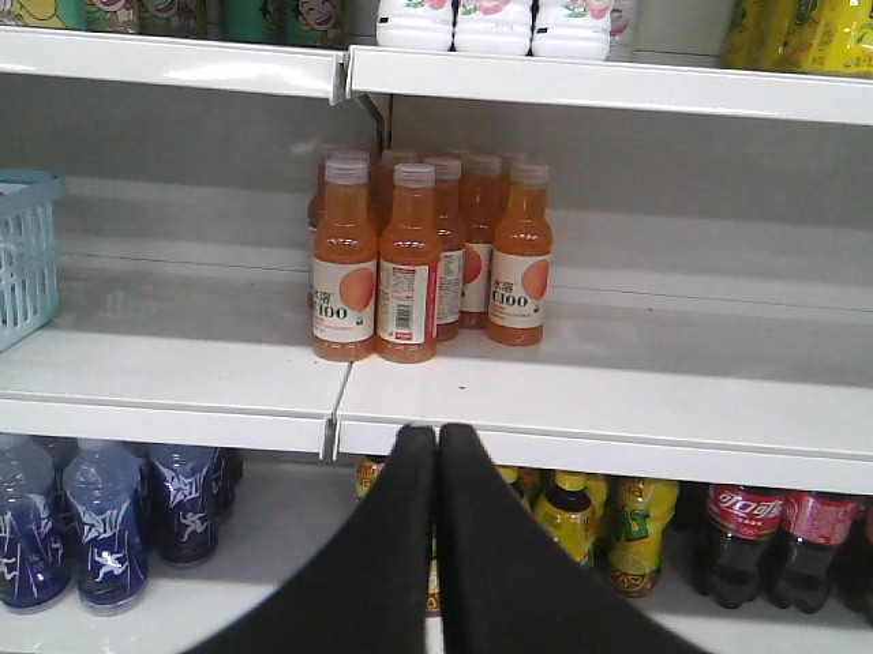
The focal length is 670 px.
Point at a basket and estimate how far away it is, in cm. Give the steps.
Position in the image: (29, 271)
Edges: (32, 170), (32, 331)
Span in pixels = 331 - 170 = 161 px
Physical span ≈ 16.5 cm
Depth = focal length · physical span / span in pixels = 670 · 16.5 / 161 = 68.7 cm
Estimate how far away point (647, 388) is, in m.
0.67
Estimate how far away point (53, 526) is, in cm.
72.3
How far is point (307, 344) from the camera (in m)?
0.71
